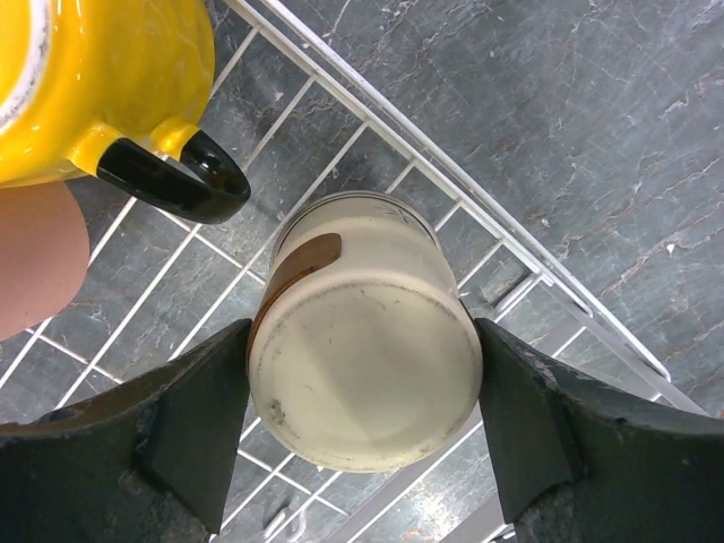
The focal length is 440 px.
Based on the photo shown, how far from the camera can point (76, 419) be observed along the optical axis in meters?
0.071

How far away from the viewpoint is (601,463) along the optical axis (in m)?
0.067

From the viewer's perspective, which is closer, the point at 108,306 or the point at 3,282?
the point at 3,282

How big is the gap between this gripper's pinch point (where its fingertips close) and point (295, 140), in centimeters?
11.6

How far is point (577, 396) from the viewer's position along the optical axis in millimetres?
82

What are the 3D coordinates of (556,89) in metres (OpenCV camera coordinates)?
(0.094, -0.091, 0.221)

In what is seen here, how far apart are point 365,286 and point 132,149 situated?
0.222 ft

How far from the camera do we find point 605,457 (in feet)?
0.216

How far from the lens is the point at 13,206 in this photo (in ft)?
0.490

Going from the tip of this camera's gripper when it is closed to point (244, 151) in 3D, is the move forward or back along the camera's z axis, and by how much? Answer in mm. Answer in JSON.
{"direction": "forward", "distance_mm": 71}

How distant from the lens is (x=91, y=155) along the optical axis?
0.104 meters

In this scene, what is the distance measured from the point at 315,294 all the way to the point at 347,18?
0.156 meters

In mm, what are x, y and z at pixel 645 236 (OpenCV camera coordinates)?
(158, -19, 250)

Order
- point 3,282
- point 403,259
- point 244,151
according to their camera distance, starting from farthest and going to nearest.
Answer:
point 244,151 → point 3,282 → point 403,259

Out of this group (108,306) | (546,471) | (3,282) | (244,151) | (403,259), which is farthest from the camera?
(108,306)

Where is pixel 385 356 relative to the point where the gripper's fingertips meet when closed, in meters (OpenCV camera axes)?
(0.007, 0.003, -0.033)

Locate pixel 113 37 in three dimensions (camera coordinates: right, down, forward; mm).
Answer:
(-56, -51, 95)

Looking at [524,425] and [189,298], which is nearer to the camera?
[524,425]

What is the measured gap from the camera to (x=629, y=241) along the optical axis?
0.250m

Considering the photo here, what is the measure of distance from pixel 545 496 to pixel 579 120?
0.199 metres

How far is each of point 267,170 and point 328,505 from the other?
0.734ft

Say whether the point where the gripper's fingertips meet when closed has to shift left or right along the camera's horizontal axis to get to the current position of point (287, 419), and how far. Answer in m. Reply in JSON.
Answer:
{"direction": "left", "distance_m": 0.020}

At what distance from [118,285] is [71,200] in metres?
0.075

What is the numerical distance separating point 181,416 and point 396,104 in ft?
0.585

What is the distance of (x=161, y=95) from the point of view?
0.126 metres

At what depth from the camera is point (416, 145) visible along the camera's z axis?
22.5cm

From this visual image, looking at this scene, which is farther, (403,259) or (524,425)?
(403,259)
